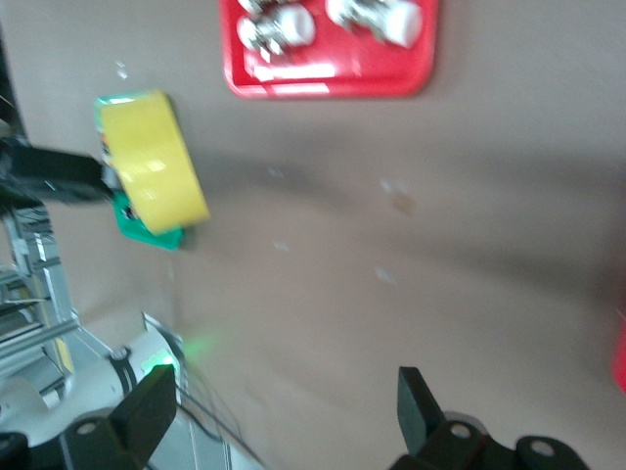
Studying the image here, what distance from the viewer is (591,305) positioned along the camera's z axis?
1.303 ft

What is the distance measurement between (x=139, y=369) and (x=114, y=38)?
0.791 m

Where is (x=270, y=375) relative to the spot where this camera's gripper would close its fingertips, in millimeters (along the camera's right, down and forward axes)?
(-84, 233, 633)

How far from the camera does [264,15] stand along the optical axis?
1.660 ft

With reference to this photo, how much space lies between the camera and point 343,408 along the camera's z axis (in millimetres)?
683

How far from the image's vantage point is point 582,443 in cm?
44.2

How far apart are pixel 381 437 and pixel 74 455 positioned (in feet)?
2.115

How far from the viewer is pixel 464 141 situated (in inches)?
16.97

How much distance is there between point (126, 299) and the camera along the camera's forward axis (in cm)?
116.3

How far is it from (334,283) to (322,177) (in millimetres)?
171

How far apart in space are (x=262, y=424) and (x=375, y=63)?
31.12 inches

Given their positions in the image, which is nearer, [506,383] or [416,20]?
[416,20]

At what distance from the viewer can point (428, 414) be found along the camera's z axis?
4.50 inches

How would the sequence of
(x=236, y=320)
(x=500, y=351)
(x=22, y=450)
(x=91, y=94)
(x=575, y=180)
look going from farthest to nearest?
(x=91, y=94) > (x=236, y=320) > (x=500, y=351) > (x=575, y=180) > (x=22, y=450)

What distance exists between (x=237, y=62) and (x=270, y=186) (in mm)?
200

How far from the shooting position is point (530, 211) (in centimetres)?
40.9

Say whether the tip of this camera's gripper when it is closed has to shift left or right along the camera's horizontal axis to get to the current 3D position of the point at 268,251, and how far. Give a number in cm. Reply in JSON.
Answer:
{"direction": "left", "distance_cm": 7.5}

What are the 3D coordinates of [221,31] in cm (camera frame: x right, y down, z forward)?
(-15.3, -33.4, 61.4)

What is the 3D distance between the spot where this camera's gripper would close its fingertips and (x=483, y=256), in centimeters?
36.2

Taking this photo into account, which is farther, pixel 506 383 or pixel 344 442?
pixel 344 442

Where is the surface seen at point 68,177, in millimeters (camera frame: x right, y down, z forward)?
(-239, -57, 363)

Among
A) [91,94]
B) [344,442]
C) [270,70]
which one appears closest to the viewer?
[270,70]

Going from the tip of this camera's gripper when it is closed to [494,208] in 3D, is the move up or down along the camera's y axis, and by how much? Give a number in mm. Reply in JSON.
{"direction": "up", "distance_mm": 92}

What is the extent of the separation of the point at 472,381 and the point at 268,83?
1.689ft

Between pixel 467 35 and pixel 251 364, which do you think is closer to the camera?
pixel 467 35

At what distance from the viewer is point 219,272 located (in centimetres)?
80.7

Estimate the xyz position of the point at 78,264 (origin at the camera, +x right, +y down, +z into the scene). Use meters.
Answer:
(-0.851, 0.102, 1.350)
